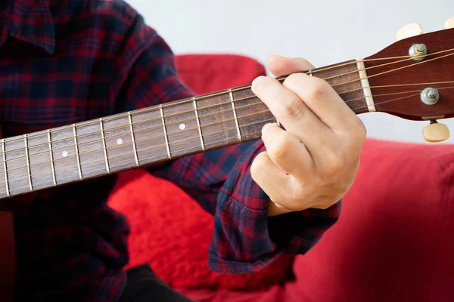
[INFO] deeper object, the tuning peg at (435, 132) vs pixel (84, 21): pixel (84, 21)
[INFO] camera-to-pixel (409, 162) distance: 696 mm
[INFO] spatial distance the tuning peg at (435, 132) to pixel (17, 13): 440 mm
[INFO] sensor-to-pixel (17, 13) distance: 692 mm
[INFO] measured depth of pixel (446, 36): 520 mm
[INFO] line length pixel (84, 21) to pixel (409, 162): 383 mm
